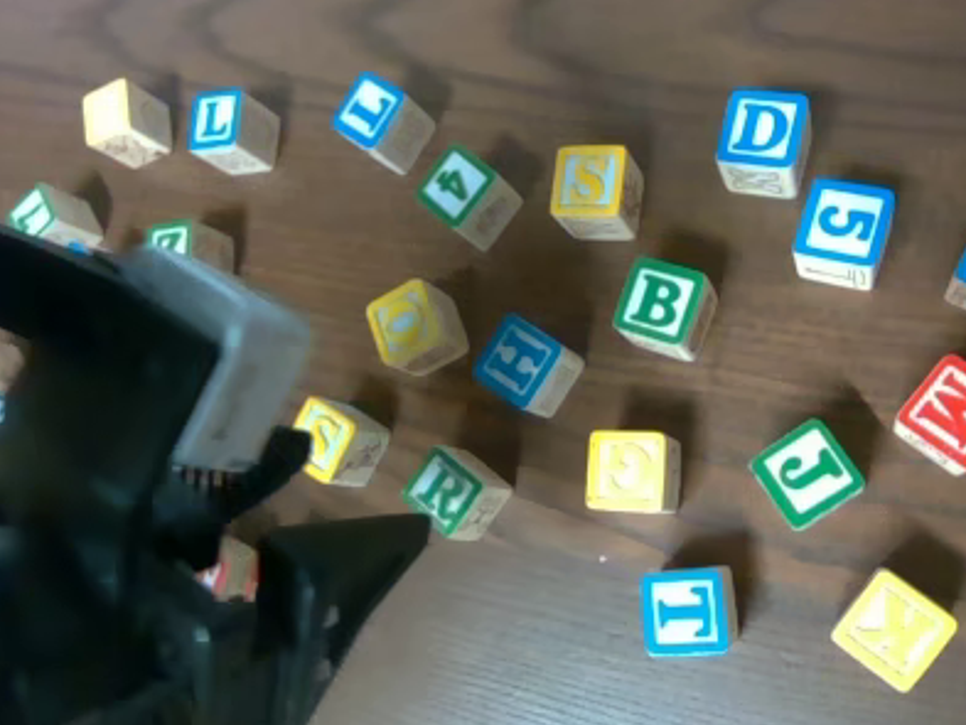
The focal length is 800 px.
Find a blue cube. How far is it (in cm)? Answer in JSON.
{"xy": [687, 595], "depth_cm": 29.1}
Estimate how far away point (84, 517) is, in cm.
18.8
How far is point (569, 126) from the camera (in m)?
0.365
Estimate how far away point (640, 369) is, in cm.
33.9
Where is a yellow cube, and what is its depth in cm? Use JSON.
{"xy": [893, 630], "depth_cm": 26.7}
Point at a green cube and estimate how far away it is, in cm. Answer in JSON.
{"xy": [812, 480], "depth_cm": 28.2}
